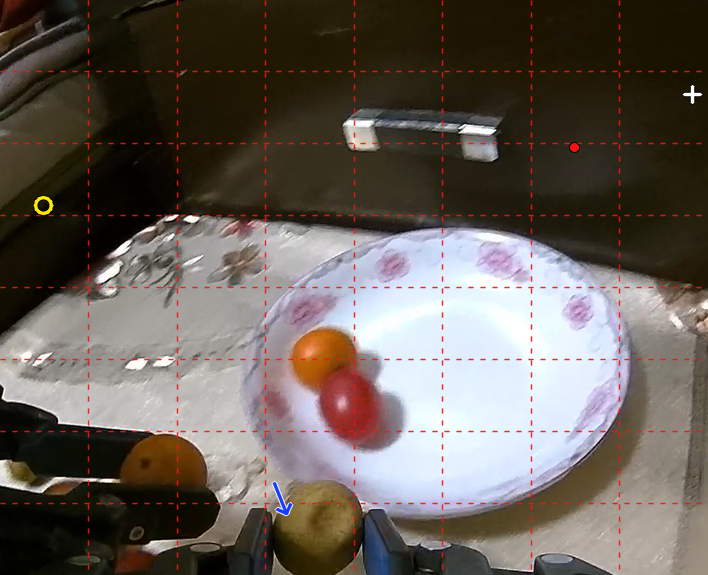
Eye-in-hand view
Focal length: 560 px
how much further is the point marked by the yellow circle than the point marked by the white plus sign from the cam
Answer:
0.183 meters
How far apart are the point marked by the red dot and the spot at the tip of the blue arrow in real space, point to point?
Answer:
0.243 meters
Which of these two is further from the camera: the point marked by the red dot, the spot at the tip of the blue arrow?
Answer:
the point marked by the red dot
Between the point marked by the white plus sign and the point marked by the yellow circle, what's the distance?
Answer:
0.460 meters
